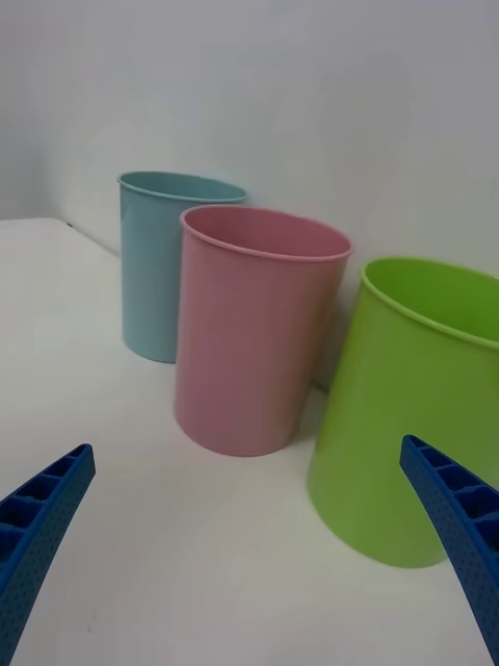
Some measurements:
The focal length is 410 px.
What's the distance from my viewpoint to the spot at pixel 240,381?
(1) 0.381 m
(2) 0.641 m
1
Less than 0.2 m from the camera: is that where the spot at pixel 426,211 is?
(1) No
(2) Yes
1
Along the viewing direction, how far away is the spot at pixel 360,71?
(1) 0.648 m
(2) 0.409 m
(3) 0.258 m
2
How far do you reckon the spot at pixel 394,642 is from the spot at pixel 426,211?
(1) 0.365 m
(2) 0.574 m
1
the spot at pixel 189,458 or the spot at pixel 96,130 nearer to camera
(1) the spot at pixel 96,130
(2) the spot at pixel 189,458
2
What's the distance to the spot at pixel 394,642 from the camera position?
(1) 0.622 m
(2) 2.905 m
(3) 1.345 m
(4) 0.288 m
4
